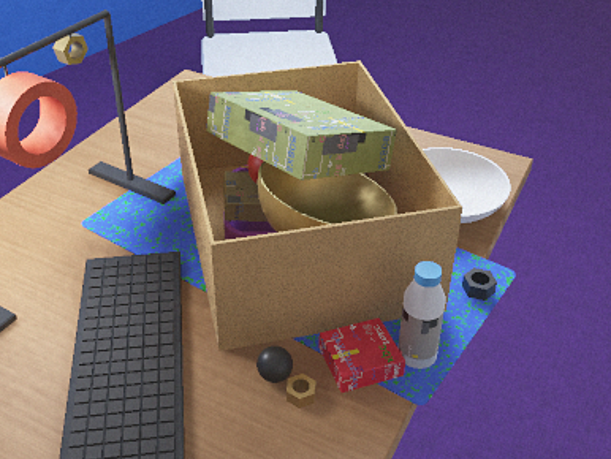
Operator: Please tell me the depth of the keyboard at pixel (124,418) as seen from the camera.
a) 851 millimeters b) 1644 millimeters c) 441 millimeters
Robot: a) 851 millimeters
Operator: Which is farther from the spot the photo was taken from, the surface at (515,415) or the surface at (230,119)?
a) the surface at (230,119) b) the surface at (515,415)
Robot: b) the surface at (515,415)
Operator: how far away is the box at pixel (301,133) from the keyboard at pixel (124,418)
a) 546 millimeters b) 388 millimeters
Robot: b) 388 millimeters
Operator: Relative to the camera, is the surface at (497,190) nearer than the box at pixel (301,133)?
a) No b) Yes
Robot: a) No
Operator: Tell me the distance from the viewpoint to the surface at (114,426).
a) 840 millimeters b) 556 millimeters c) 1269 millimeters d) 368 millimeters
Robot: a) 840 millimeters
